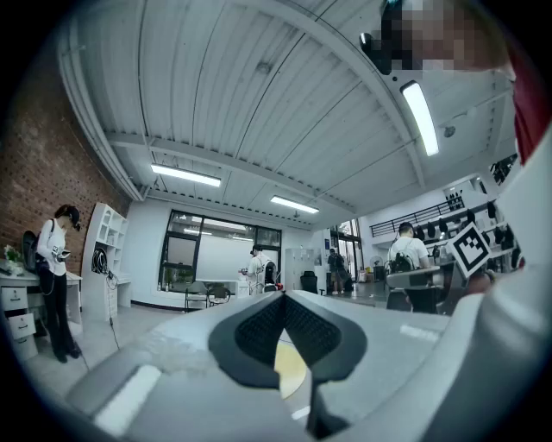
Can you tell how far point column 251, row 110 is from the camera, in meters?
1.20 m

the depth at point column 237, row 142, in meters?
1.64 m

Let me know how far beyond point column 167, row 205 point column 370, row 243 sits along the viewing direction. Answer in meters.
4.07 m

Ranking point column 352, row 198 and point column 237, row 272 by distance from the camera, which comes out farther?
point column 237, row 272

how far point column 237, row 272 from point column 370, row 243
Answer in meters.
7.62 m

